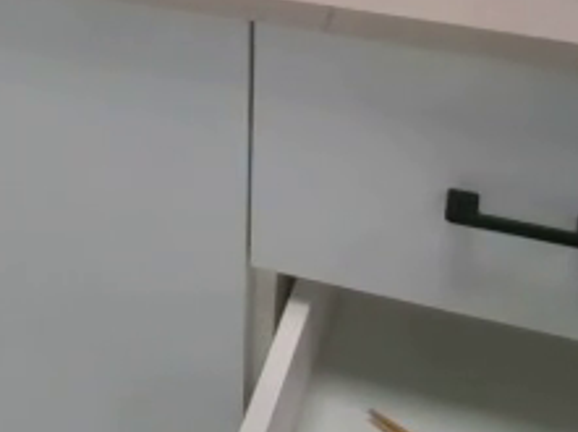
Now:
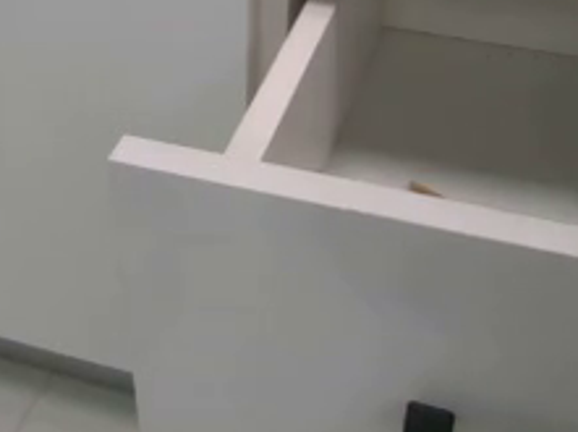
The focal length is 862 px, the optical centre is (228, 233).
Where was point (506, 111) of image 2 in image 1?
[444, 336]
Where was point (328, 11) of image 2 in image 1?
[304, 310]
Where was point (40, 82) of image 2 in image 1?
[82, 329]
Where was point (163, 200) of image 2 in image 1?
out of view
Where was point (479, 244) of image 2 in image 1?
out of view
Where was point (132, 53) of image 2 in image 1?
[155, 321]
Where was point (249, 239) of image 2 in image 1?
out of view
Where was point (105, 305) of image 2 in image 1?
out of view
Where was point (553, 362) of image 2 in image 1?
out of view
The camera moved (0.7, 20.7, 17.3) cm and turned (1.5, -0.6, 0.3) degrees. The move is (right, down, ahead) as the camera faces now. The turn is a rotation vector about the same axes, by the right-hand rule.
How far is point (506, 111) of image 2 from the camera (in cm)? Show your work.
Same point in image 1: (444, 336)
Lens distortion: small
With the camera's turn undone = (444, 336) rotated by (-1.5, 0.6, -0.3) degrees = (455, 358)
Shift in y = 358 - 111 = 247 px
Pixels from centre = 358 - 233 = 125 px
Depth = (focal length × move down - pixels from centre × move ahead) / shift = (862 × 20.7 - 125 × 17.3) / 247 = (17843.4 - 2162.5) / 247 = 15680.9 / 247 = 63.5 cm
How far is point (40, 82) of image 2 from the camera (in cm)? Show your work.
Same point in image 1: (82, 329)
Lens distortion: small
With the camera's turn undone = (82, 329) rotated by (-1.5, 0.6, -0.3) degrees = (91, 352)
Shift in y = 352 - 82 = 270 px
Pixels from centre = 352 - 233 = 119 px
Depth = (focal length × move down - pixels from centre × move ahead) / shift = (862 × 20.7 - 119 × 17.3) / 270 = (17843.4 - 2058.7) / 270 = 15784.7 / 270 = 58.5 cm
